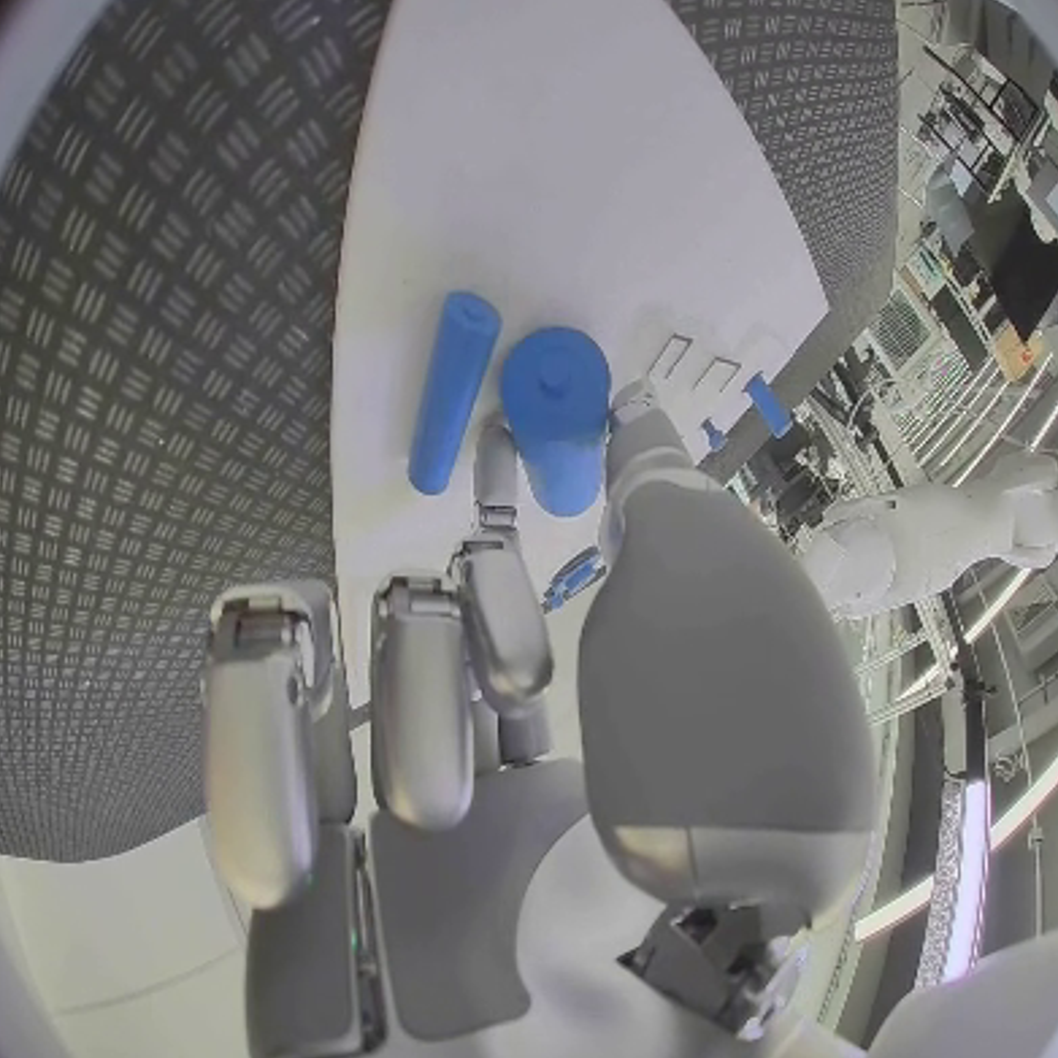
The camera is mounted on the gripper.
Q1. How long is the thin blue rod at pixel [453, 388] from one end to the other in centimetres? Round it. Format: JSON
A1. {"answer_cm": 5}

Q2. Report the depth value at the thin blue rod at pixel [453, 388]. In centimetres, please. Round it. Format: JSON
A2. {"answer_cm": 8}

